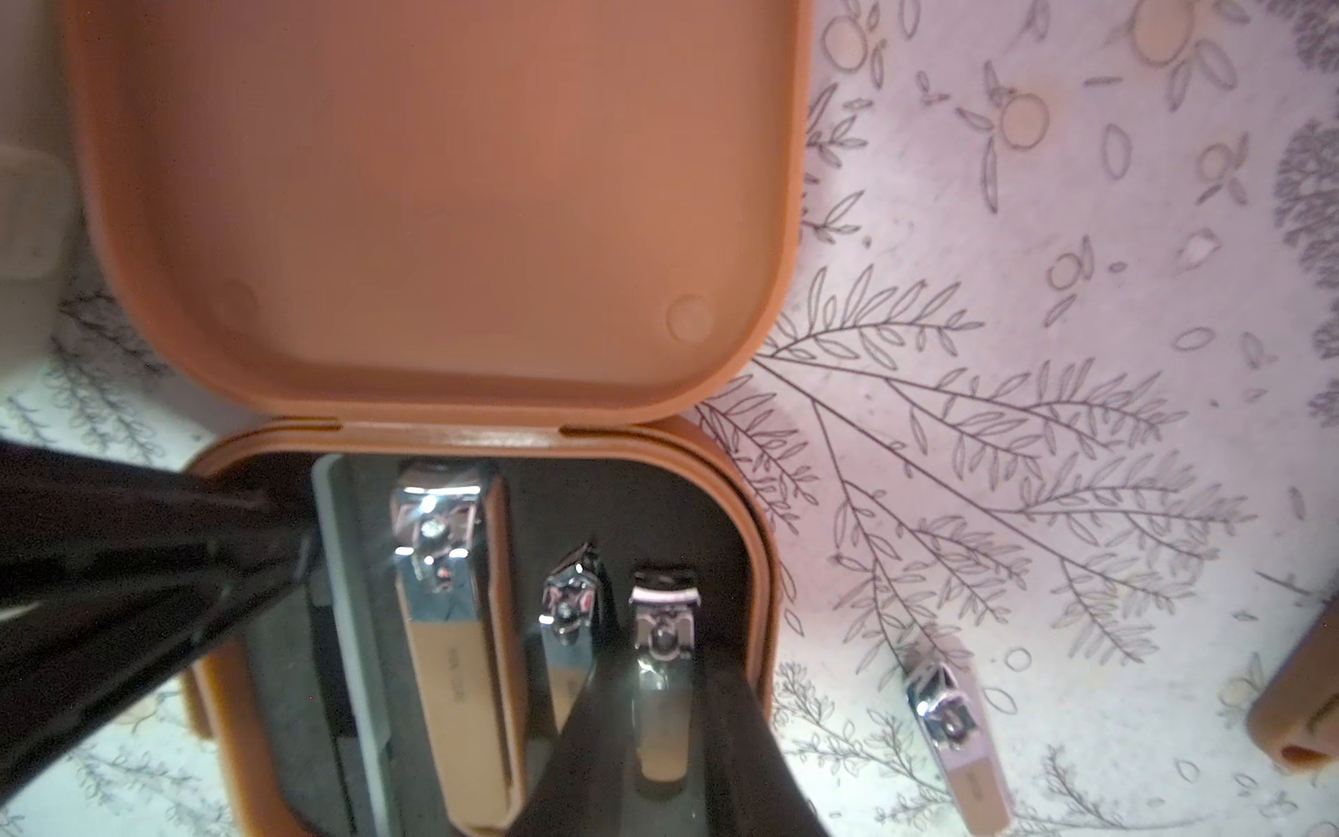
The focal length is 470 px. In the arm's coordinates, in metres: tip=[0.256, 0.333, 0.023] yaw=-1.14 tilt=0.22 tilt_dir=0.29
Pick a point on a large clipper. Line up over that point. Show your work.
Large clipper: pixel (448, 637)
Spot straight below the gripper: (664, 680)
Offset right in the image ≈ -0.040 m
Offset up in the image ≈ 0.014 m
Image right, in the arm's axes = (cos(yaw), sin(yaw)) = (cos(-1.14), sin(-1.14)) = (0.418, -0.909)
Image up, in the arm's axes = (-sin(yaw), cos(yaw)) = (0.909, 0.418)
Move = offset right × image right + offset up × image up = -0.040 × (0.418, -0.909) + 0.014 × (0.909, 0.418) = (-0.004, 0.042) m
New position = tip + move = (0.256, 0.333) + (-0.004, 0.042) = (0.252, 0.375) m
Distance to move = √((-0.004)² + 0.042²) = 0.042 m
Already lined up (within 0.02 m)? 0.042 ≥ 0.02, so no
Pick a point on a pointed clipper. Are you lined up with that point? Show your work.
Pointed clipper: pixel (572, 616)
Spot straight below the gripper: (664, 680)
Offset right in the image ≈ -0.017 m
Offset up in the image ≈ 0.016 m
Image right, in the arm's axes = (cos(yaw), sin(yaw)) = (cos(-1.14), sin(-1.14)) = (0.418, -0.909)
Image up, in the arm's axes = (-sin(yaw), cos(yaw)) = (0.909, 0.418)
Move = offset right × image right + offset up × image up = -0.017 × (0.418, -0.909) + 0.016 × (0.909, 0.418) = (0.007, 0.022) m
New position = tip + move = (0.256, 0.333) + (0.007, 0.022) = (0.263, 0.355) m
Distance to move = √(0.007² + 0.022²) = 0.023 m
Lined up (within 0.02 m)? 0.023 ≥ 0.02, so no
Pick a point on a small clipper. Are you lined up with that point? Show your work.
Small clipper: pixel (663, 616)
Spot straight below the gripper: (664, 680)
Offset right in the image ≈ -0.001 m
Offset up in the image ≈ 0.016 m
Image right, in the arm's axes = (cos(yaw), sin(yaw)) = (cos(-1.14), sin(-1.14)) = (0.418, -0.909)
Image up, in the arm's axes = (-sin(yaw), cos(yaw)) = (0.909, 0.418)
Move = offset right × image right + offset up × image up = -0.001 × (0.418, -0.909) + 0.016 × (0.909, 0.418) = (0.014, 0.008) m
New position = tip + move = (0.256, 0.333) + (0.014, 0.008) = (0.270, 0.341) m
Distance to move = √(0.014² + 0.008²) = 0.016 m
Lined up (within 0.02 m)? 0.016 < 0.02, so yes
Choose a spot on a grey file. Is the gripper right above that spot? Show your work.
Grey file: pixel (347, 616)
Spot straight below the gripper: (664, 680)
Offset right in the image ≈ -0.062 m
Offset up in the image ≈ 0.013 m
Image right, in the arm's axes = (cos(yaw), sin(yaw)) = (cos(-1.14), sin(-1.14)) = (0.418, -0.909)
Image up, in the arm's axes = (-sin(yaw), cos(yaw)) = (0.909, 0.418)
Move = offset right × image right + offset up × image up = -0.062 × (0.418, -0.909) + 0.013 × (0.909, 0.418) = (-0.014, 0.062) m
New position = tip + move = (0.256, 0.333) + (-0.014, 0.062) = (0.242, 0.395) m
Distance to move = √((-0.014)² + 0.062²) = 0.064 m
Lined up (within 0.02 m)? 0.064 ≥ 0.02, so no
